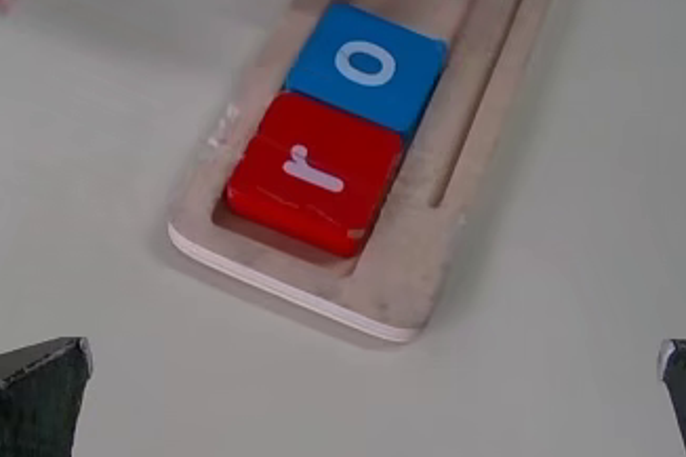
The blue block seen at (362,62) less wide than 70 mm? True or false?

true

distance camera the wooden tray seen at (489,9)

The depth is 217 mm.

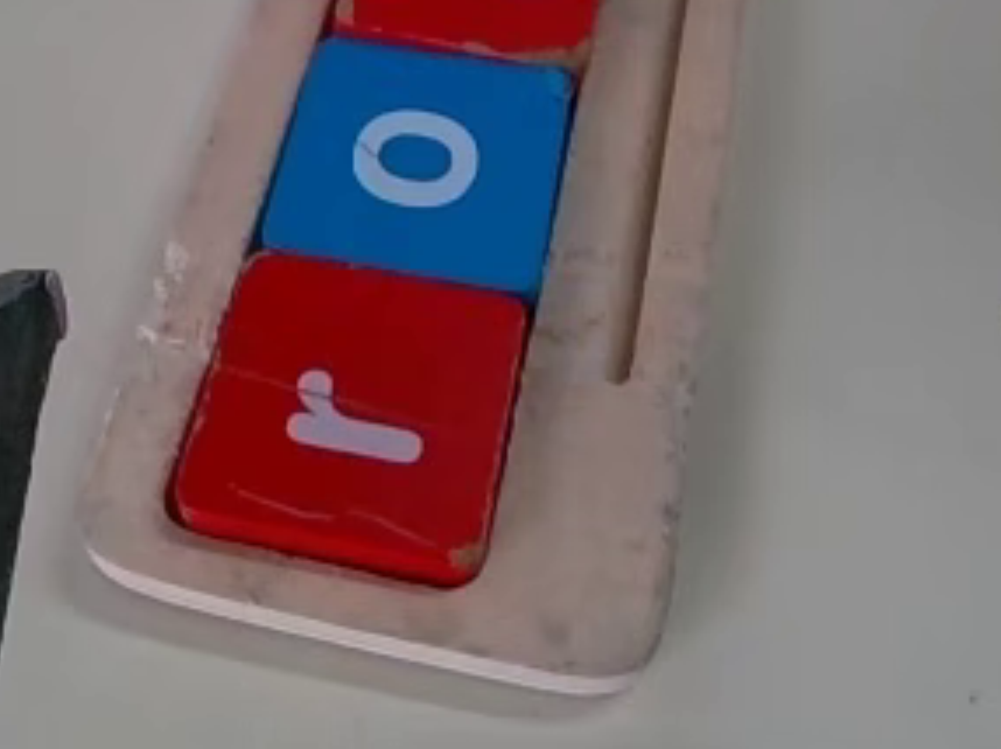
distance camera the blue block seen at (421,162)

The depth is 160 mm.

